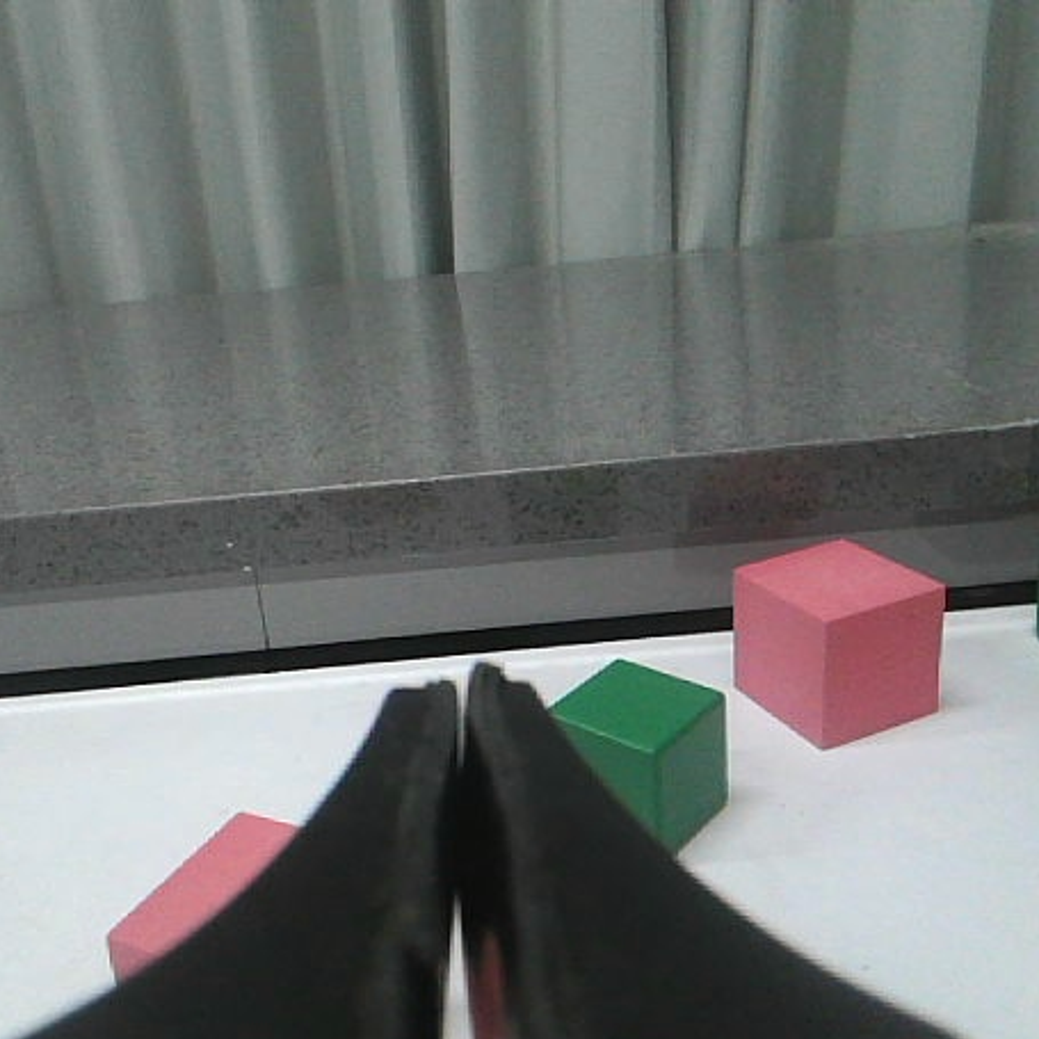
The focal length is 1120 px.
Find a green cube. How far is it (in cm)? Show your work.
Location: (647, 729)
Edges: (600, 671), (723, 803)
Size in the image = sqrt((723 - 600)^2 + (803 - 671)^2) = 180 px
Real size: about 6.6 cm
Depth = focal length * real size / size in the image = 1120 * 6.6 / 180 = 41.1 cm
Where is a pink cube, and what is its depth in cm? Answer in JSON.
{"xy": [839, 626], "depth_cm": 44.3}
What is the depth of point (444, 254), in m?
1.101
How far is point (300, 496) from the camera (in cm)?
52.7
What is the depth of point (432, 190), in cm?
107.7
